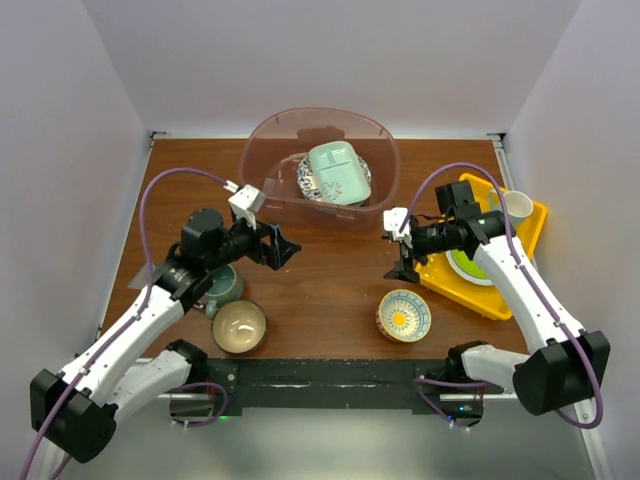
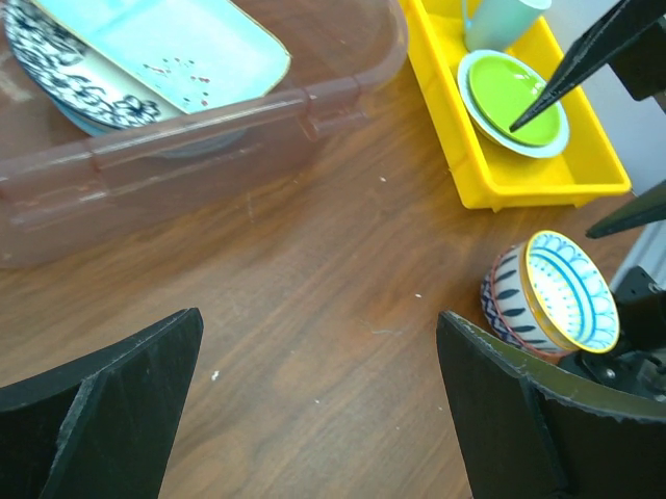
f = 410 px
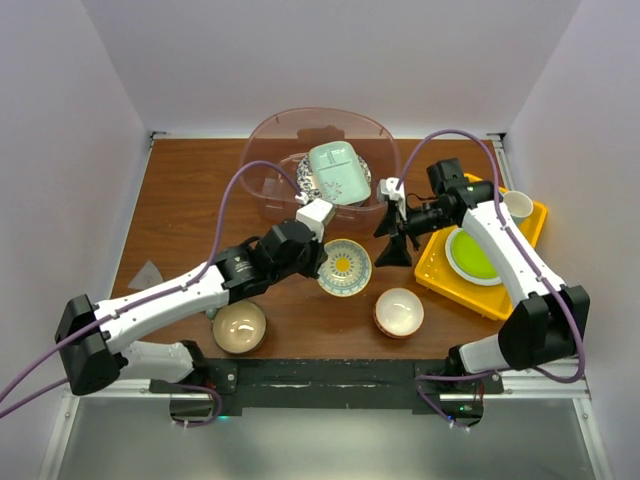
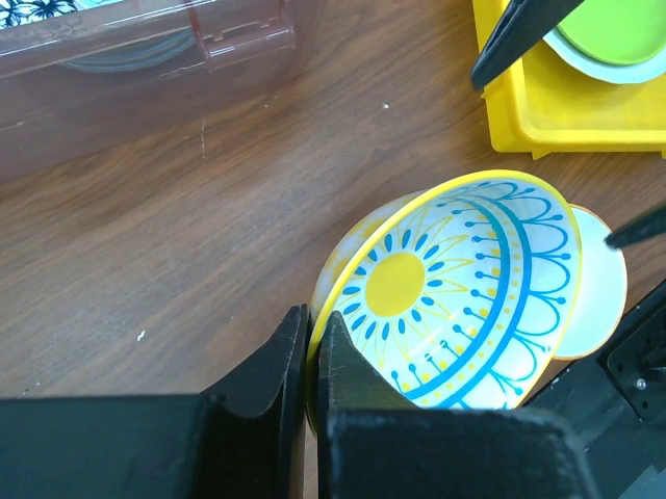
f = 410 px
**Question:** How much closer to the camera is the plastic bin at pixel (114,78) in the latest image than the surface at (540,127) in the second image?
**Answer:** 33.3 centimeters.

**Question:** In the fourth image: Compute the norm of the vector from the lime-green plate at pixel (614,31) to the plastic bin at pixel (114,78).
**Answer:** 41.9 centimeters.

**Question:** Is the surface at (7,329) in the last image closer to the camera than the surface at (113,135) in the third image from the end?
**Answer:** Nope.

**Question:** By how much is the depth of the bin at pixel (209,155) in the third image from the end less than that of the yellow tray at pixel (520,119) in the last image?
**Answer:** 4.1 centimeters.

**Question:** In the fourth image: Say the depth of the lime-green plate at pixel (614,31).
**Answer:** 36.9 centimeters.

